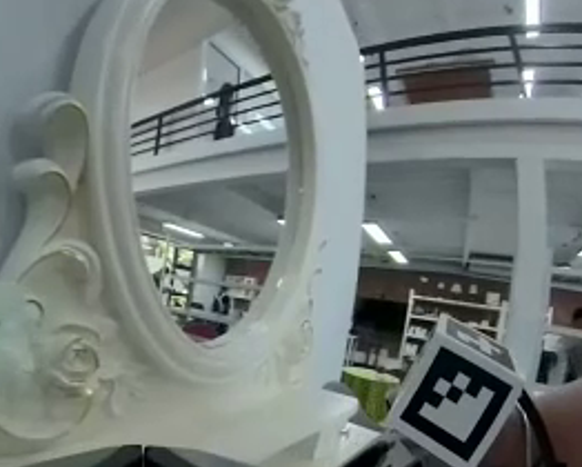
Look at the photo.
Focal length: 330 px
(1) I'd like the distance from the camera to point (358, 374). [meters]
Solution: 3.443 meters
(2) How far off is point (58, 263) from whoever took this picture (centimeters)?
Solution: 23.1 centimeters
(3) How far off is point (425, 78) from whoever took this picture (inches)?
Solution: 137.8 inches
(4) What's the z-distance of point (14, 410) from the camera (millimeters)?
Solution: 186 millimeters
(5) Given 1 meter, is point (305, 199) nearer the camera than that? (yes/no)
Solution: yes
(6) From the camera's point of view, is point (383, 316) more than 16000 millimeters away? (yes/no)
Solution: no
